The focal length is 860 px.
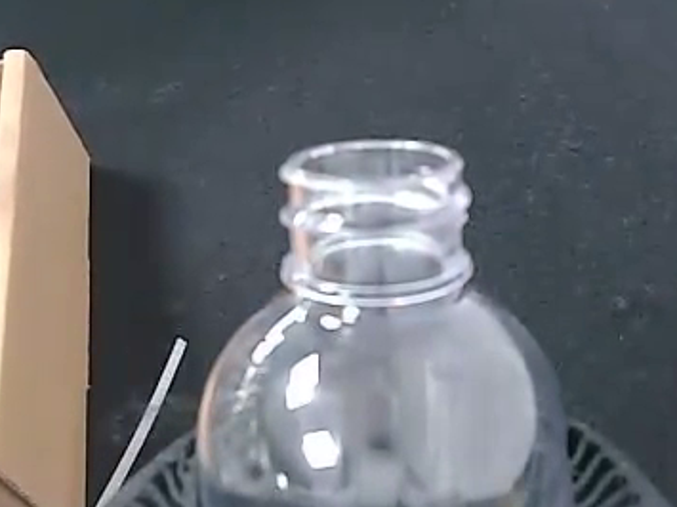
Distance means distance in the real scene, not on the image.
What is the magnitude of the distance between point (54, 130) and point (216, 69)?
0.068 m

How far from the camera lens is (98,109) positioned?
32.5 centimetres

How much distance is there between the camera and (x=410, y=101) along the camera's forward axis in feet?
0.953

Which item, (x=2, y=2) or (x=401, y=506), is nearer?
(x=401, y=506)

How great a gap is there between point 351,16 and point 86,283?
5.31 inches

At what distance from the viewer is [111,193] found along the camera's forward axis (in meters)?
0.300

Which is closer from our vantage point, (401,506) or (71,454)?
(401,506)

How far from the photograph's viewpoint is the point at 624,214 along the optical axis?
24.7 centimetres

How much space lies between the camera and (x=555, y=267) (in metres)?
0.242

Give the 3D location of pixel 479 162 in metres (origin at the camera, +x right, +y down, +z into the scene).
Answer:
(0.044, -0.028, 0.270)

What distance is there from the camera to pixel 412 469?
0.102m

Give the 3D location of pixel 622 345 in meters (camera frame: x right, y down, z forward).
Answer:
(0.075, 0.024, 0.224)

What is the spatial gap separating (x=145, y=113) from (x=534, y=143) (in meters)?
0.140

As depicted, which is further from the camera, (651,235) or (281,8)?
(281,8)

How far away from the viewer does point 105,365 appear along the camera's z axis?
26.1cm

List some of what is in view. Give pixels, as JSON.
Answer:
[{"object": "bottle", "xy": [374, 332]}]

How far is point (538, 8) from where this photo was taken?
0.300 meters

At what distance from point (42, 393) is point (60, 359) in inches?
0.66
